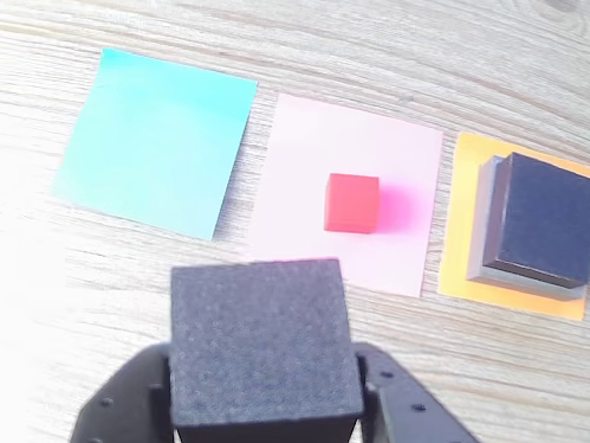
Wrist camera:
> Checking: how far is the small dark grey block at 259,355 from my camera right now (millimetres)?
Roughly 111 millimetres from the viewpoint.
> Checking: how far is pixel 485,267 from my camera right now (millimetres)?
Roughly 288 millimetres from the viewpoint.
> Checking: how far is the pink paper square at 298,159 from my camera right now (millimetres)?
Roughly 327 millimetres from the viewpoint.
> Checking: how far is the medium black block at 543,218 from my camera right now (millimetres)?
Roughly 277 millimetres from the viewpoint.
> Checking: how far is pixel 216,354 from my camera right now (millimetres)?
Roughly 110 millimetres from the viewpoint.
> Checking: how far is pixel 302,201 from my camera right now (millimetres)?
Roughly 320 millimetres from the viewpoint.
